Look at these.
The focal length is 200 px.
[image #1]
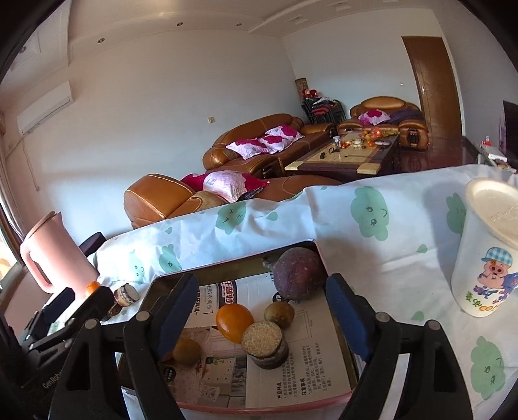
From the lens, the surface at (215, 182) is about 1.3m away.
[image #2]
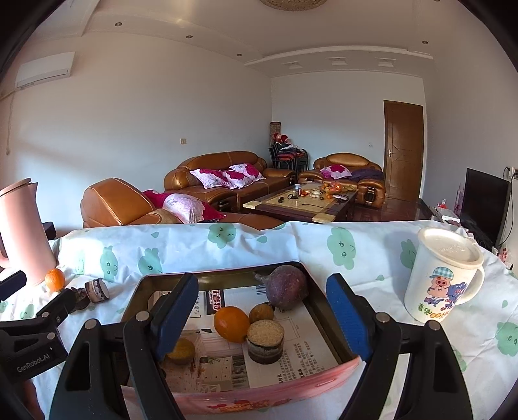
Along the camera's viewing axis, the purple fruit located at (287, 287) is 0.2m out.
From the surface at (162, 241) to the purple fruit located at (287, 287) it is 0.2m.
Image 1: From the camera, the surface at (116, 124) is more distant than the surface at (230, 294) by 1.4m.
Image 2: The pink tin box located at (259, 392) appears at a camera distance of 0.1m.
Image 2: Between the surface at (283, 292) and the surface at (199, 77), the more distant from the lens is the surface at (199, 77).
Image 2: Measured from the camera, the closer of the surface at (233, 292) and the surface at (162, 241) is the surface at (233, 292).
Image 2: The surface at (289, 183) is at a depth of 3.5m.
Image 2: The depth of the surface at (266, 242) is 0.3m.
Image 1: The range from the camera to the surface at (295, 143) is 2.6m.
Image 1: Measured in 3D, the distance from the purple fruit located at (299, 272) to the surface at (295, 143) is 2.7m.
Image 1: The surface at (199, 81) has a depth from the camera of 2.3m.
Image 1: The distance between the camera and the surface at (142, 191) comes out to 1.2m.
